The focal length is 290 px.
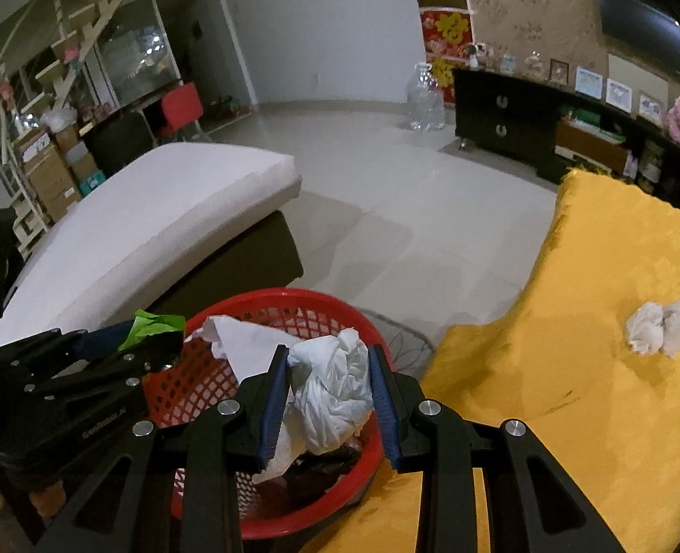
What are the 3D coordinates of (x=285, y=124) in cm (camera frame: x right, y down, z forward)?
(-45.7, -130.5, 221.0)

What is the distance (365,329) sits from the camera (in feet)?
0.694

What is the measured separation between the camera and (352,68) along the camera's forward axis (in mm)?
1896

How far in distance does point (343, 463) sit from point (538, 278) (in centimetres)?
22.5

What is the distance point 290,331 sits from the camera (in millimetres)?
271

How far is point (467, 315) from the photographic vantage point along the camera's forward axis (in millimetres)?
658

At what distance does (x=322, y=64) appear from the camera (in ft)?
6.736

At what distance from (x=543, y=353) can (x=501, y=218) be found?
0.862 m

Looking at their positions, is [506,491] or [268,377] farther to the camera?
[268,377]

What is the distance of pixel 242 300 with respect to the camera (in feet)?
0.855

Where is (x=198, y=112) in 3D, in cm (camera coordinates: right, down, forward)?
(-112.2, -134.0, 186.6)

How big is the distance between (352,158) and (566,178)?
1.192 meters

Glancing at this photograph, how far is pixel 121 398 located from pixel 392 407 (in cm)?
10.5

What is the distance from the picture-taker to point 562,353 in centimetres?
16.6

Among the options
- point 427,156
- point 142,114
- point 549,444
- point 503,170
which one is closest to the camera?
point 549,444

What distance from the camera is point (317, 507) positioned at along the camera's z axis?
0.114 m

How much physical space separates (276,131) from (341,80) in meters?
0.718

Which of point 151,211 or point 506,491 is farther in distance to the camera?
point 151,211

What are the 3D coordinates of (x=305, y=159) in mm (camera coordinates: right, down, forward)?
(-186, -656, 1527)

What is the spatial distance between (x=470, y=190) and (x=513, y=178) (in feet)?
0.843

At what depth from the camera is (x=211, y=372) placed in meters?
0.258

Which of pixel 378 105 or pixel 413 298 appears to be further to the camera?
pixel 378 105

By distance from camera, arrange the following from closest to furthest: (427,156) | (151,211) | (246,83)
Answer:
(151,211)
(427,156)
(246,83)
